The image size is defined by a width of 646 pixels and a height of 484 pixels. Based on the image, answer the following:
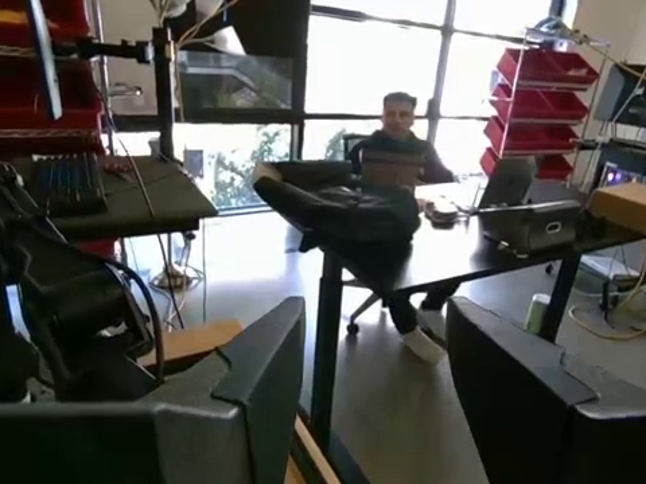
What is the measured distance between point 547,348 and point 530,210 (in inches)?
52.04

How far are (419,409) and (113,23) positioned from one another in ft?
8.413

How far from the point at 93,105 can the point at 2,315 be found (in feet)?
6.058

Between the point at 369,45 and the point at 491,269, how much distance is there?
9.754 feet

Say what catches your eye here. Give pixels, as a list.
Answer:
- person [395,149]

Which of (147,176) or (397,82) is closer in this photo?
(147,176)

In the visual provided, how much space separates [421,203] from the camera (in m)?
1.570

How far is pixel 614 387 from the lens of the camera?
0.202 feet

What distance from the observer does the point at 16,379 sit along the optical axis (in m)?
0.617

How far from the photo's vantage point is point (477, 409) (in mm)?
86

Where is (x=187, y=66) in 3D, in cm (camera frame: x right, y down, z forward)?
(-96.3, -125.6, 314.5)

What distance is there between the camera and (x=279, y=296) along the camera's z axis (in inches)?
107.17

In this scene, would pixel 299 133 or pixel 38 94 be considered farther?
pixel 299 133

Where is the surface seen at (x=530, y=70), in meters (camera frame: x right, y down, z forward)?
(1.995, -1.646, 4.081)

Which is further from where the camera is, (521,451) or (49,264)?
(49,264)

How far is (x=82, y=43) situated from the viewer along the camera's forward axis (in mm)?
1150

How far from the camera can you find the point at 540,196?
1.670 m

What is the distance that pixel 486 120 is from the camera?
14.769ft
